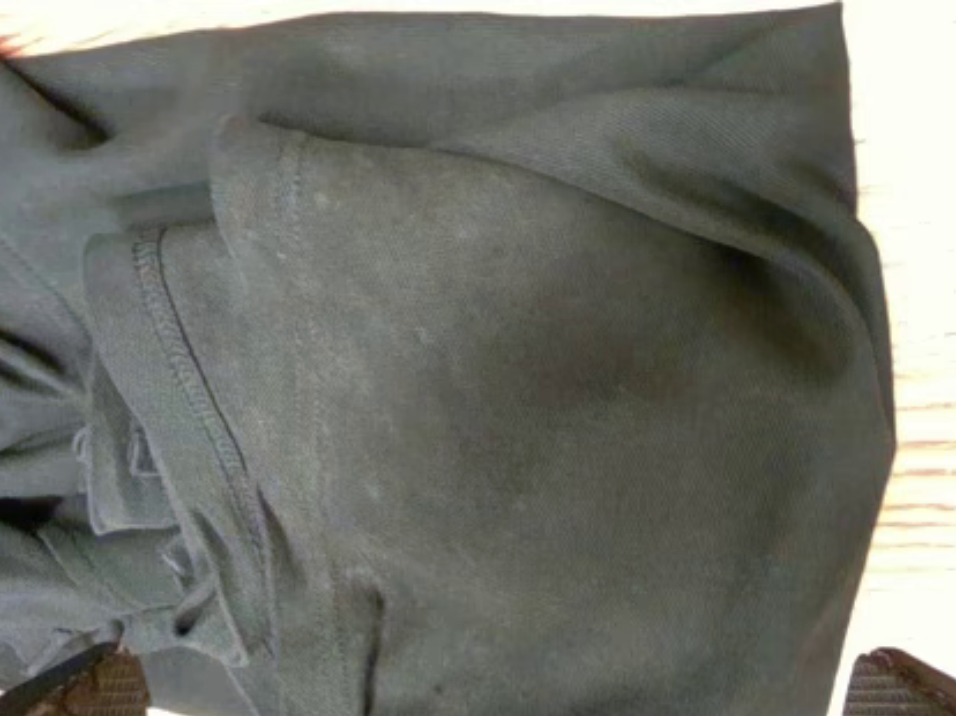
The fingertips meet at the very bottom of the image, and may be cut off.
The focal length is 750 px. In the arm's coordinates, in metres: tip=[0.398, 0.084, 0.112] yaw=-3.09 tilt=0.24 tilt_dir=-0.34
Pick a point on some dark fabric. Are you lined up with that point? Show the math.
Dark fabric: at (329, 347)
Spot straight below the gripper: (581, 439)
Offset right in the picture ≈ -0.062 m
Offset up in the picture ≈ 0.019 m
Picture right, in the arm's axes = (cos(yaw), sin(yaw)) = (cos(-3.09), sin(-3.09)) = (-0.999, -0.052)
Picture up, in the arm's axes = (-sin(yaw), cos(yaw)) = (0.052, -0.999)
Move = offset right × picture right + offset up × picture up = -0.062 × (-0.999, -0.052) + 0.019 × (0.052, -0.999) = (0.063, -0.016) m
New position = tip + move = (0.398, 0.084) + (0.063, -0.016) = (0.461, 0.068) m
Distance to move = √(0.063² + (-0.016)²) = 0.065 m
Lined up (within 0.02 m)? 0.065 ≥ 0.02, so no
